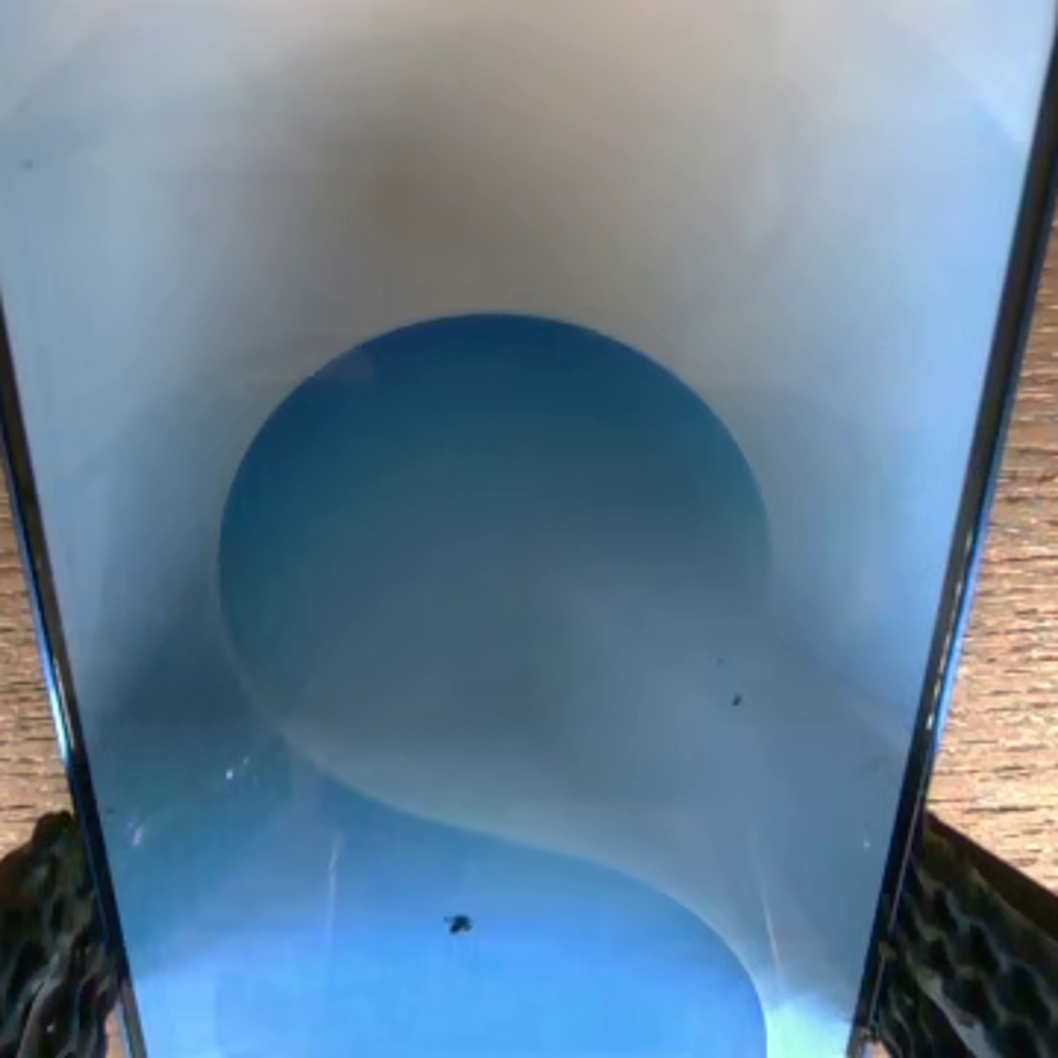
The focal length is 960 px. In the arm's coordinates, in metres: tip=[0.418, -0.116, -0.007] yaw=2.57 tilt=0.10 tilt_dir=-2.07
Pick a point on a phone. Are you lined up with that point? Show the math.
Phone: pixel (506, 295)
Going straight down, the gripper lands at: (494, 868)
Gap right in the image ~ 0.001 m
Gap up in the image ~ 0.056 m
Image right, in the arm's axes = (cos(yaw), sin(yaw)) = (cos(2.57), sin(2.57)) = (-0.841, 0.541)
Image up, in the arm's axes = (-sin(yaw), cos(yaw)) = (-0.541, -0.841)
Move = gap right * image right + gap up * image up = 0.001 * (-0.841, 0.541) + 0.056 * (-0.541, -0.841) = (-0.031, -0.047) m
Goal = tip + move = (0.418, -0.116) + (-0.031, -0.047) = (0.387, -0.163) m
Distance to move = sqrt((-0.031)**2 + (-0.047)**2) = 0.056 m
Lined up (within 0.02 m)? 0.056 >= 0.02, so no
